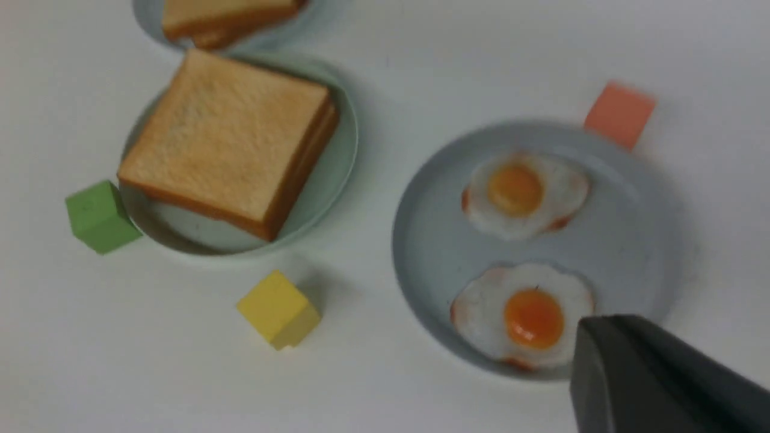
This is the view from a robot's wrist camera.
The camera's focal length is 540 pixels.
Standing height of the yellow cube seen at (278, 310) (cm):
4
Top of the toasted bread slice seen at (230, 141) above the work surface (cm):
5
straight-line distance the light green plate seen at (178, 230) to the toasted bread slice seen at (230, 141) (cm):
8
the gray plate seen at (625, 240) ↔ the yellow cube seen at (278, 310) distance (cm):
23
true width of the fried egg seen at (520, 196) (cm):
9
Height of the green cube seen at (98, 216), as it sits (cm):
3
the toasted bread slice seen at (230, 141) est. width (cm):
12
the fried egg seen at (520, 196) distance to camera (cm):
39
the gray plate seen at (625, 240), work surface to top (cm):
2
